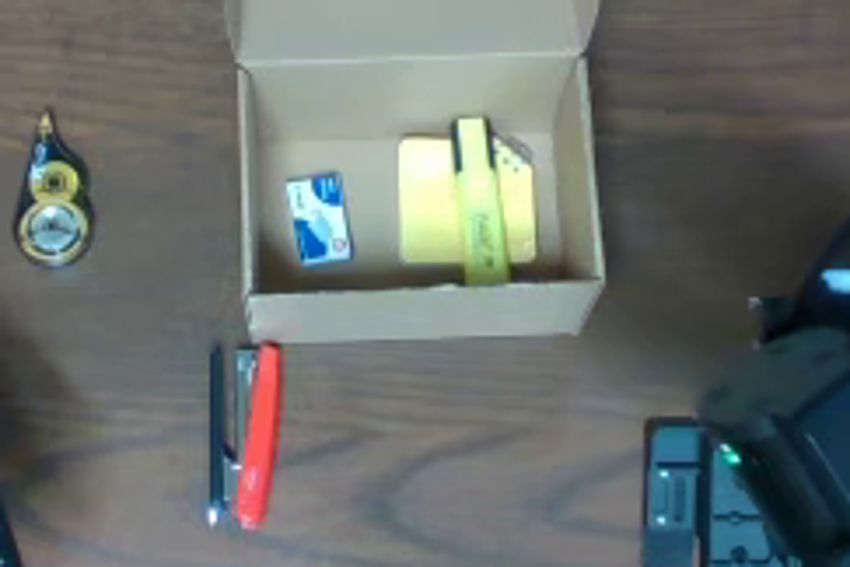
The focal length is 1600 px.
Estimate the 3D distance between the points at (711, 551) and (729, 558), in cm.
0.8
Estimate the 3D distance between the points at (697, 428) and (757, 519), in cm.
4.3
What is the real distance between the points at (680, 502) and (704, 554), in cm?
2.4
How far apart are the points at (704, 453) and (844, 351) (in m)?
0.137
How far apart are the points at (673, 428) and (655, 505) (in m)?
0.033
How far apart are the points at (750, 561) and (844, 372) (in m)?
0.154
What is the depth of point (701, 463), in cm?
65.3
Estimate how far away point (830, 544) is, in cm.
52.9
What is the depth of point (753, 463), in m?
0.529
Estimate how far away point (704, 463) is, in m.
0.652
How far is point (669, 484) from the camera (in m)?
0.655
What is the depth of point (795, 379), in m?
0.529
